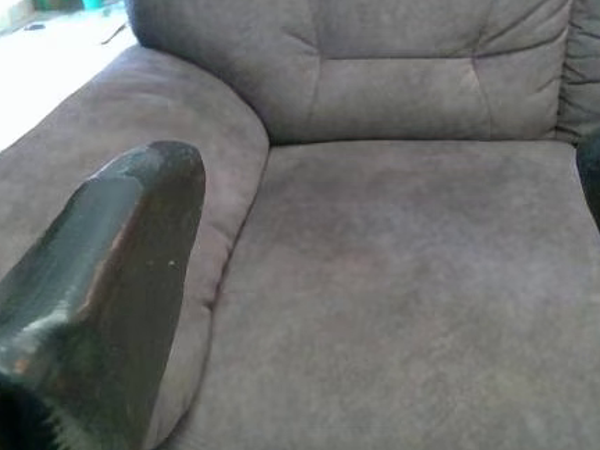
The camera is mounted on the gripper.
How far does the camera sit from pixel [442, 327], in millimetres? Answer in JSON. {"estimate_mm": 538}
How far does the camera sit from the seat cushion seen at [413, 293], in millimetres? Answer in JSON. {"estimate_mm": 566}
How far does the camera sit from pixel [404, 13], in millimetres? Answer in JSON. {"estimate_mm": 788}
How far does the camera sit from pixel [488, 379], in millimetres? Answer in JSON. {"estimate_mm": 509}
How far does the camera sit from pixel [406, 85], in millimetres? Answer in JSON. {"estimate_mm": 813}
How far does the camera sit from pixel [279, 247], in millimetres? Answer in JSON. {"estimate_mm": 637}
